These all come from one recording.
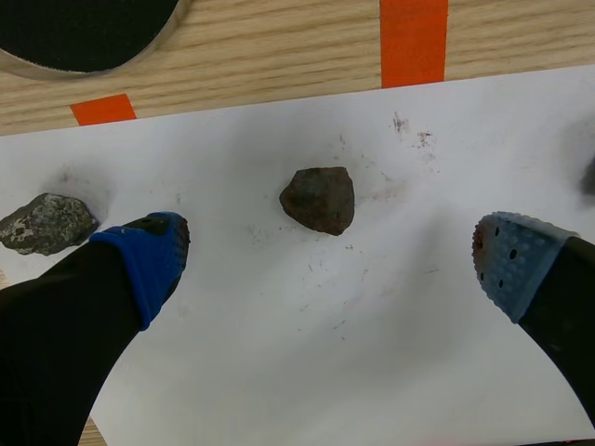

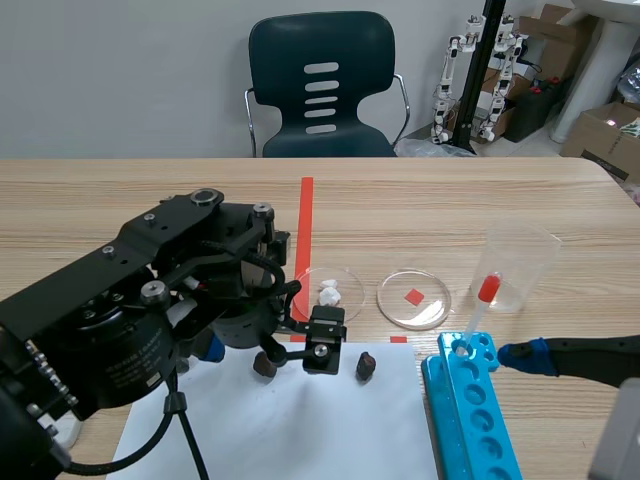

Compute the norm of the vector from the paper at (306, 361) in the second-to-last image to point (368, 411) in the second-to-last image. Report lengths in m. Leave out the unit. 0.050
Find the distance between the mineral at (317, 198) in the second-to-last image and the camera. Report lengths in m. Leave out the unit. 0.118
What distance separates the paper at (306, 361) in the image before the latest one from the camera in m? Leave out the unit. 0.177
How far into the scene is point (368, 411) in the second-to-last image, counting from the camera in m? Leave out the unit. 0.195
